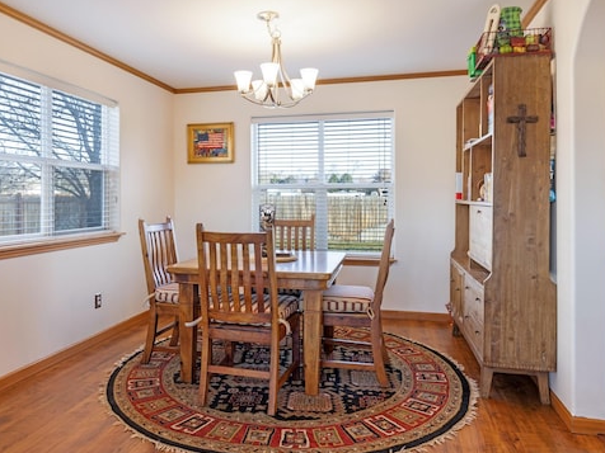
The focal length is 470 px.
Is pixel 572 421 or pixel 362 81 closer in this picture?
pixel 572 421

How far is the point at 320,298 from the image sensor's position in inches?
107

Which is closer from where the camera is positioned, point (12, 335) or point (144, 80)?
point (12, 335)

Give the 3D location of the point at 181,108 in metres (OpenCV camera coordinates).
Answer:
(-1.31, -1.28, 4.97)

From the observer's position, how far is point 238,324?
2676mm

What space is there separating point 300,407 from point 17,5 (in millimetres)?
2919

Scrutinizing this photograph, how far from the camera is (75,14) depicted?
289cm

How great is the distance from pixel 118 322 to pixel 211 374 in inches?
61.7

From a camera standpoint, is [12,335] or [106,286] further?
[106,286]

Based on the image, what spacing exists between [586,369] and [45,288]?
10.6ft

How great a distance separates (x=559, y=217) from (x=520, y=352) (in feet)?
2.49

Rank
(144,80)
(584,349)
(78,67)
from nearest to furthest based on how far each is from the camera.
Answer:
(584,349), (78,67), (144,80)

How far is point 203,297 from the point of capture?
8.43 ft

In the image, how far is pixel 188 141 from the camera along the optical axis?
497cm

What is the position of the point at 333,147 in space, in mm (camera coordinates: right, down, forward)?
(310, -798, 4762)

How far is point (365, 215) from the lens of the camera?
4749mm

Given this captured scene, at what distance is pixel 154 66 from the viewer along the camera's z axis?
4.07 meters

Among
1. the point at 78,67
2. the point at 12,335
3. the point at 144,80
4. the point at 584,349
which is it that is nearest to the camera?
the point at 584,349

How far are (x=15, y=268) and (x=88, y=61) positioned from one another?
171cm

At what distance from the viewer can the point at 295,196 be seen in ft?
16.0

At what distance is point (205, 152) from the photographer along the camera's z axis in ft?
16.2

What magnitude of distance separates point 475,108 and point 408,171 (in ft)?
3.01

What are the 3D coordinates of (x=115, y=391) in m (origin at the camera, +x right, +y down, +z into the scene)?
(-1.13, 1.00, 2.78)
